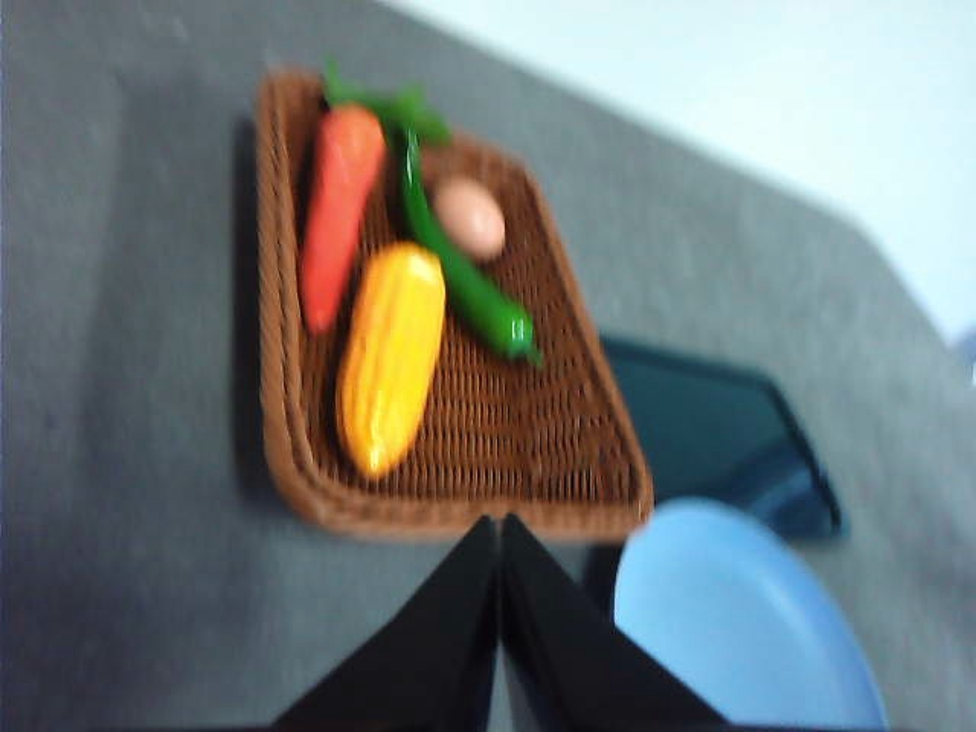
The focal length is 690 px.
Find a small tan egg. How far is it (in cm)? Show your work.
Pixel: (468, 218)
Edge pixels: (445, 177), (498, 255)
Apparent span = √((498 − 445)² + (255 − 177)²) = 94 px
True span ≈ 6.6 cm
Depth = focal length × true span ÷ apparent span = 690 × 6.6 ÷ 94 = 48.4 cm
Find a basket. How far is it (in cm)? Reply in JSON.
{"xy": [565, 443], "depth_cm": 38.9}
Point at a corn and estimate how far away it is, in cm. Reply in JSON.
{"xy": [391, 360], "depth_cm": 32.5}
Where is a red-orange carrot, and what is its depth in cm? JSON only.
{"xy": [337, 212], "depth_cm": 37.4}
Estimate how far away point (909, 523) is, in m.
0.622
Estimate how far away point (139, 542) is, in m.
0.276
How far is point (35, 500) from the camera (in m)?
0.265
